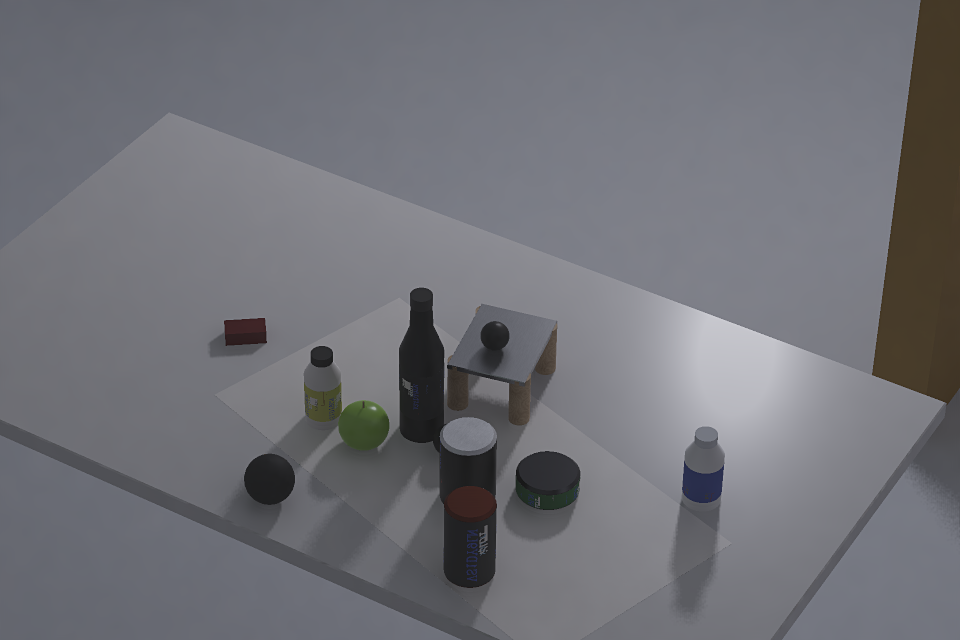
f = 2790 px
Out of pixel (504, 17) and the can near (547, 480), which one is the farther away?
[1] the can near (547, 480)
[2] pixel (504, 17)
[2] pixel (504, 17)
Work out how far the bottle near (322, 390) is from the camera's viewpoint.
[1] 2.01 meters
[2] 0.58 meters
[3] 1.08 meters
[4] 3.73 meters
[4] 3.73 meters
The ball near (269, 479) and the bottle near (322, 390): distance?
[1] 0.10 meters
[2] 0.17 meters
[2] 0.17 meters
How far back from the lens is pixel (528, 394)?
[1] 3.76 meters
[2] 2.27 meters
[1] 3.76 meters
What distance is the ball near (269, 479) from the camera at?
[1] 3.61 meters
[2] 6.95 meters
[1] 3.61 meters
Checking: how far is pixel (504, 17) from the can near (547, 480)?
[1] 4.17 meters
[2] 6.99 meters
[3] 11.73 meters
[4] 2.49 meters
[4] 2.49 meters
